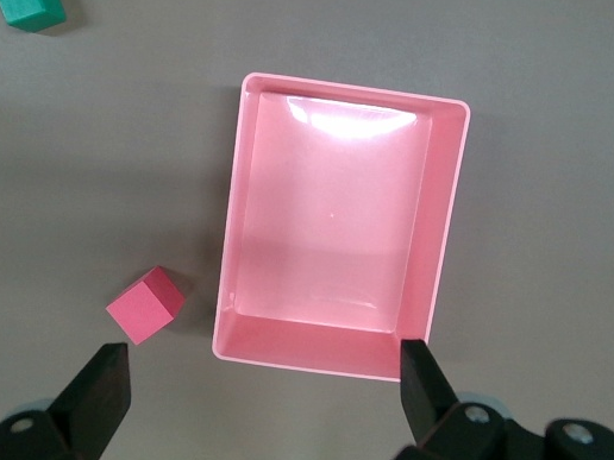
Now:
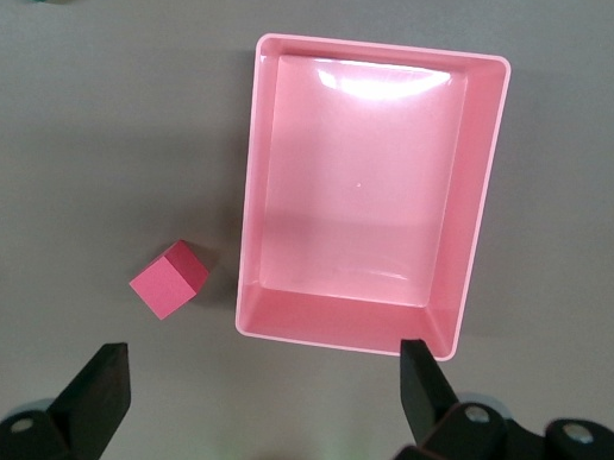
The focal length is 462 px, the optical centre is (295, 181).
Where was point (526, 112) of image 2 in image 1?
[484, 151]
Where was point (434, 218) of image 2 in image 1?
[402, 247]
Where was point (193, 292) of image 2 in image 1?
[170, 317]
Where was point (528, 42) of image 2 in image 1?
[485, 89]
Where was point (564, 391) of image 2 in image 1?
[521, 414]
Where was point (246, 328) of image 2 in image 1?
[222, 352]
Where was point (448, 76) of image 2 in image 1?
[414, 117]
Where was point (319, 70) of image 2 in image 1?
[297, 108]
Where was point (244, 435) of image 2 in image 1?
out of view
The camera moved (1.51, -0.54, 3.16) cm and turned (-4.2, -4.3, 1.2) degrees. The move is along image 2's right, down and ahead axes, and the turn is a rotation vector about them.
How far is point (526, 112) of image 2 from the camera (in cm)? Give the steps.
Same point in image 1: (484, 151)
Lens distortion: small
Without the rotation = (484, 151) rotated by (4.2, 4.3, -1.2) degrees = (526, 111)
Parallax in y = 111 - 112 = -1 px, too small to triangulate
Estimated depth: about 52.6 cm
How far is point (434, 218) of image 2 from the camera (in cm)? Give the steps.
Same point in image 1: (402, 247)
Lens distortion: small
Without the rotation = (402, 247) rotated by (4.2, 4.3, -1.2) degrees = (439, 211)
Parallax in y = 211 - 218 = -7 px, too small to triangulate
Estimated depth: about 55.9 cm
